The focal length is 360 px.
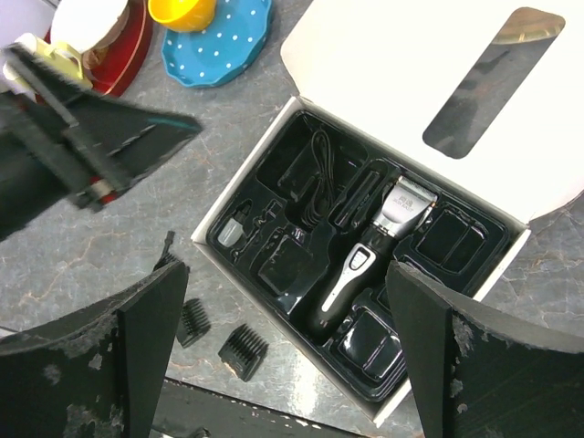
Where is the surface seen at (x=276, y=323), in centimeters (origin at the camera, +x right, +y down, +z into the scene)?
(-1.4, 10.3, 35.5)

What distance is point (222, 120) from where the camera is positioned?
0.519m

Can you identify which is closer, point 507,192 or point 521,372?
point 521,372

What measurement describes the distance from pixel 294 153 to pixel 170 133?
0.661ft

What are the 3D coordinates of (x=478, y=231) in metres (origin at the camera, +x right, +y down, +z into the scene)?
(0.168, 0.010, 0.317)

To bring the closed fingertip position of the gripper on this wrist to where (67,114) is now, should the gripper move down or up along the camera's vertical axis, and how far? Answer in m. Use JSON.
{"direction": "up", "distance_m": 0.083}

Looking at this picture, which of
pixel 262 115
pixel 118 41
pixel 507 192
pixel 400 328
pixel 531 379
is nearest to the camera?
pixel 531 379

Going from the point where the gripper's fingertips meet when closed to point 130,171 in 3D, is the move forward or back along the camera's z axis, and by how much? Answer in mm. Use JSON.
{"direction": "forward", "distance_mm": 86}

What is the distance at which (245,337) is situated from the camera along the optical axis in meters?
0.423

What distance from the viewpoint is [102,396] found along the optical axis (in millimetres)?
84

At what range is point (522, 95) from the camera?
30.5 cm

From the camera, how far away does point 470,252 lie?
31.7 cm

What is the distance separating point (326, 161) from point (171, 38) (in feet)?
1.209

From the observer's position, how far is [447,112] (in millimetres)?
329

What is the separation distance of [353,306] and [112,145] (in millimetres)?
245

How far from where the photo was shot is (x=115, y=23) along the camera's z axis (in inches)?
24.31

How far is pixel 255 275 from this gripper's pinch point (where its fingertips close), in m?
0.241

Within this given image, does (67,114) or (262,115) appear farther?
(262,115)

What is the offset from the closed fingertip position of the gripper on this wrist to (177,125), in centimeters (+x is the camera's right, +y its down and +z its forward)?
(-8.1, -9.0, 11.2)

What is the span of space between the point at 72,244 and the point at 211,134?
30.8 cm

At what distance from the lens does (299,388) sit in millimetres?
388

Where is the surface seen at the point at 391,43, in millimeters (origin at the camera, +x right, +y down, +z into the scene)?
(104, -183, 368)

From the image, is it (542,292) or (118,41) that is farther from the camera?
(118,41)

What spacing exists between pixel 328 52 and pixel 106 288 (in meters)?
0.457

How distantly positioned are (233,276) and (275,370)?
4.69 inches

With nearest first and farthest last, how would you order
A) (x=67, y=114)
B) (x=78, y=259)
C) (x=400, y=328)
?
(x=400, y=328)
(x=67, y=114)
(x=78, y=259)

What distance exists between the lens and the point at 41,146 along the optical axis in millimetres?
212
